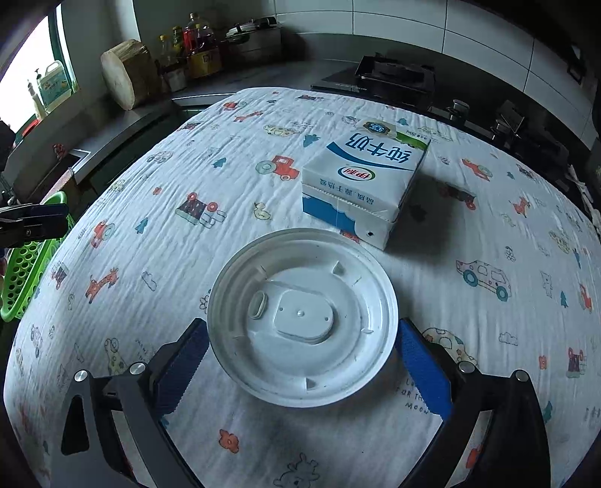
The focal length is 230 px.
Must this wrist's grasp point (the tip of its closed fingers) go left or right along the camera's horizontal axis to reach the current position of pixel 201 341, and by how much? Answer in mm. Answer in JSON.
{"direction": "left", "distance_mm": 49}

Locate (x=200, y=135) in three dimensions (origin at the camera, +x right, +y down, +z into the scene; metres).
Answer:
(-0.138, -0.167, 0.269)

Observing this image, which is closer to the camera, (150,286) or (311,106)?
(150,286)

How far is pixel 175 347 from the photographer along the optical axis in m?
0.080

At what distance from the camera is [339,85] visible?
0.388m

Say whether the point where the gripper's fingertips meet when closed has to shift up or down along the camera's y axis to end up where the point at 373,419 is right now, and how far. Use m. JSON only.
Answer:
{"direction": "down", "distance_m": 0.047}

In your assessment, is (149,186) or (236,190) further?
(149,186)

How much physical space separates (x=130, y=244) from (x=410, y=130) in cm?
34.5

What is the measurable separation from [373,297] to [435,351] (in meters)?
0.050

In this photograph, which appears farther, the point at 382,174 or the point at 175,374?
the point at 382,174

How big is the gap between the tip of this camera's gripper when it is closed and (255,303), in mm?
28

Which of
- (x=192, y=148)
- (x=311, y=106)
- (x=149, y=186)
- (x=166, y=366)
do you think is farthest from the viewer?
(x=311, y=106)

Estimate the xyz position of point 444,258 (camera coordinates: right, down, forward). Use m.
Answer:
(0.101, 0.002, 0.140)

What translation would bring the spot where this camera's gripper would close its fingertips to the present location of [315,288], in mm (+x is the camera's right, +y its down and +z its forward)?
(8, -18, 4)

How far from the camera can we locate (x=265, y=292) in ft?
0.428

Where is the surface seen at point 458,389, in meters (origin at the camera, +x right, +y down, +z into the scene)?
(0.054, 0.046, 0.055)

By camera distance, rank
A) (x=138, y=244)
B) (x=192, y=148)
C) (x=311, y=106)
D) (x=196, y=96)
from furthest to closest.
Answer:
(x=196, y=96) → (x=311, y=106) → (x=192, y=148) → (x=138, y=244)

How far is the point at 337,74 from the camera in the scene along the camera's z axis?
0.459 m

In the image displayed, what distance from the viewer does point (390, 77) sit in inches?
16.43

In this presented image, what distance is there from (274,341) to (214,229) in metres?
0.096

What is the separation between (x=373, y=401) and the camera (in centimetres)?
9.7

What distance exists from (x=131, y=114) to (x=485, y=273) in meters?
0.940

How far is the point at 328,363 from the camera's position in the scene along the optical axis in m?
0.111

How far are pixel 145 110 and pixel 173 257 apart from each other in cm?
69.2

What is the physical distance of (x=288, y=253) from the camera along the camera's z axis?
0.445ft

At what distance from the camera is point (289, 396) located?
0.092 metres

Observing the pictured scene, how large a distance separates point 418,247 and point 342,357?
3.60 inches
